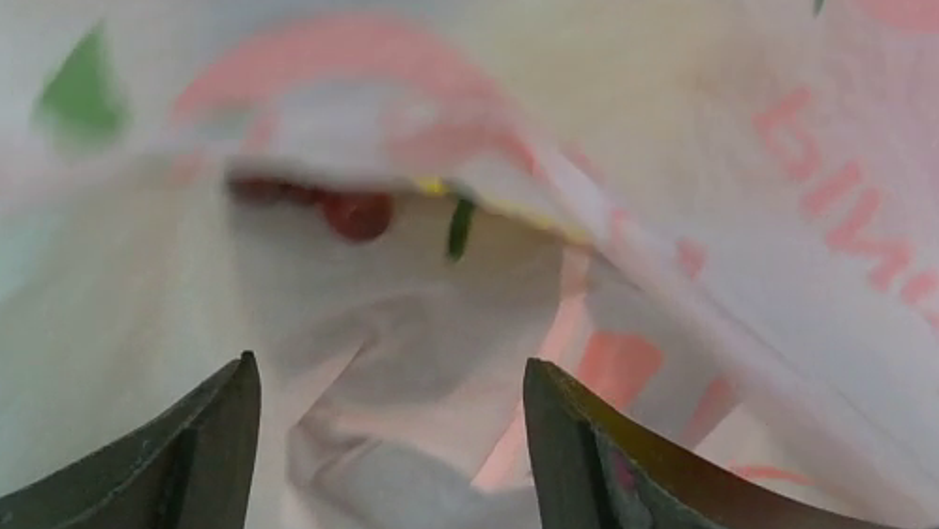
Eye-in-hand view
Operator: The red fruit at (360,217): left or right of the hand?
Robot: Left
Operator: Would a 160 mm advance of the TCP along its approach vector fall short of the red fruit at (360,217)?
Robot: Nope
